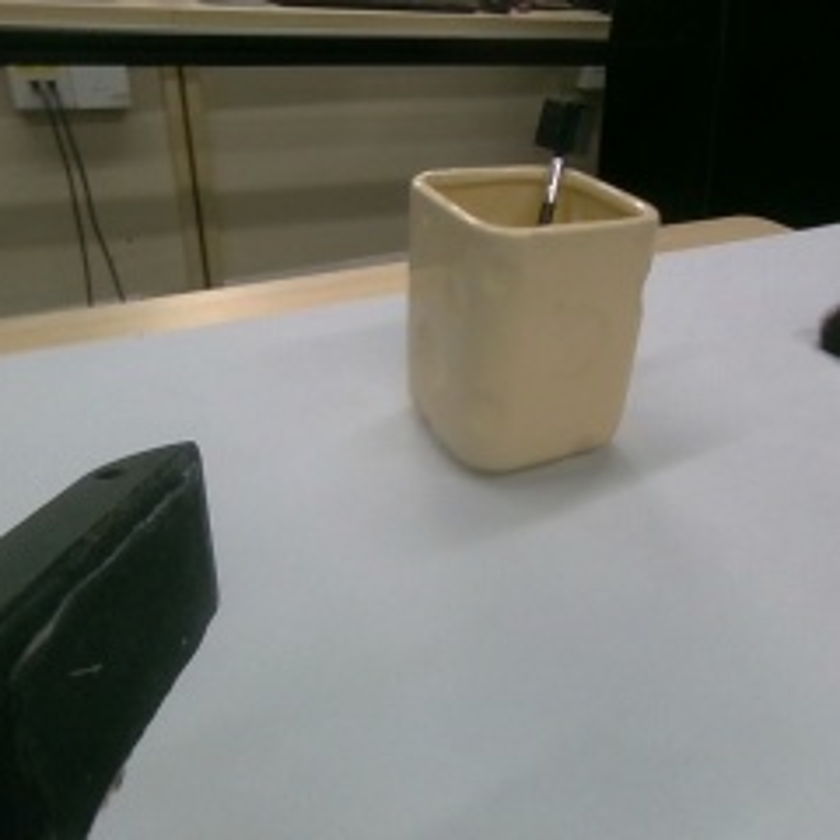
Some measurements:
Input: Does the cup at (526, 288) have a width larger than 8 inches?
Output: no
